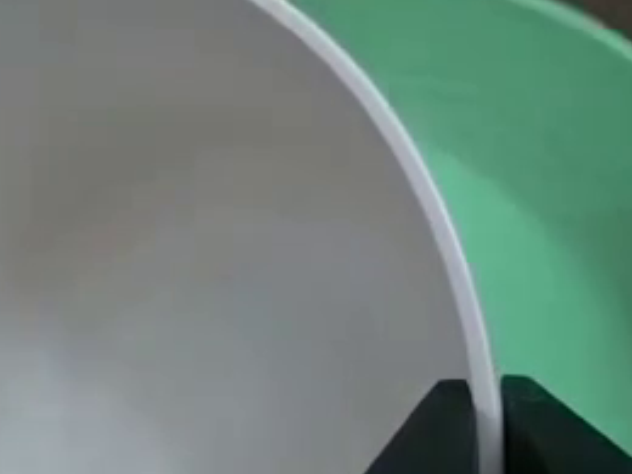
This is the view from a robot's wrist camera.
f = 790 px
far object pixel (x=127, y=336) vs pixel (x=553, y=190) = Pixel (x=553, y=190).
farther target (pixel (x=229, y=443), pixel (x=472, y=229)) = Pixel (x=472, y=229).
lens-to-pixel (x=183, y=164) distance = 172 mm.
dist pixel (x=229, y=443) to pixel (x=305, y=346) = 30 mm.
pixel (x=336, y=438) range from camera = 159 mm.
